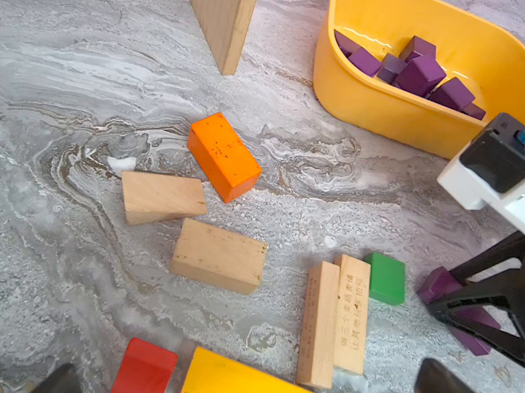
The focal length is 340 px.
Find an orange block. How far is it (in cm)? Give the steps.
Position in the image: (231, 168)
Opposite edges: (197, 121), (246, 190)
Apparent size = sqrt((246 - 197)**2 + (190 - 121)**2) = 85 px
Physical size ~ 6.4 cm
Depth = focal length * physical size / apparent size = 340 * 6.4 / 85 = 25.6 cm
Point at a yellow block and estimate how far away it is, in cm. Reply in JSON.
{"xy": [228, 390], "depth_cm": 20.4}
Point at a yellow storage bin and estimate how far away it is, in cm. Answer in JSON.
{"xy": [380, 11], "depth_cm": 39.4}
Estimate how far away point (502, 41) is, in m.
0.393
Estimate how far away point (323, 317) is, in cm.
23.0
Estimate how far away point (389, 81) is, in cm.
38.7
